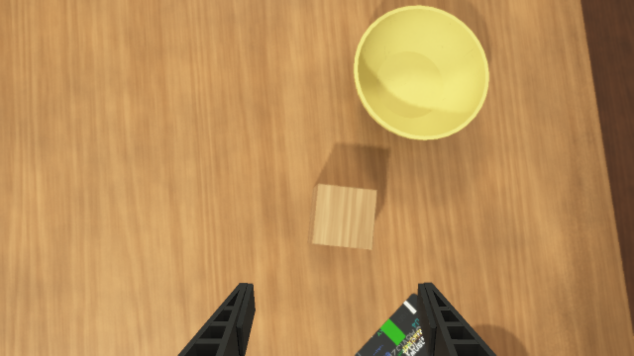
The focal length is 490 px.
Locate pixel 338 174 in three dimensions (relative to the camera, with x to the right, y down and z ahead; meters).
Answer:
(0.019, -0.003, 0.428)

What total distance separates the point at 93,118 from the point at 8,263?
0.443 feet

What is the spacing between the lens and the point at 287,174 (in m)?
0.424

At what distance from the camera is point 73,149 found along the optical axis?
0.406m

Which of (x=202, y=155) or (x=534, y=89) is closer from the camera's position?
(x=202, y=155)

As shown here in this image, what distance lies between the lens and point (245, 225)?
41.4 centimetres

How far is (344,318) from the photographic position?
0.414m

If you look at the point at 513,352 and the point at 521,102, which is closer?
the point at 513,352

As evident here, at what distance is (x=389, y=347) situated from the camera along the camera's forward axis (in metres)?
0.415

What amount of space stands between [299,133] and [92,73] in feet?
0.604

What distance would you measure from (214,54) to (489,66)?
0.255 metres

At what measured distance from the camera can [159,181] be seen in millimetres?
411

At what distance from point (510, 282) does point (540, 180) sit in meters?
0.098

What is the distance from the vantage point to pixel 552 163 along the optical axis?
1.482ft

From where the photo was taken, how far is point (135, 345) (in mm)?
393

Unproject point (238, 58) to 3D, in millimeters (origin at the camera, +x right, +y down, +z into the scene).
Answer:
(-70, -106, 431)
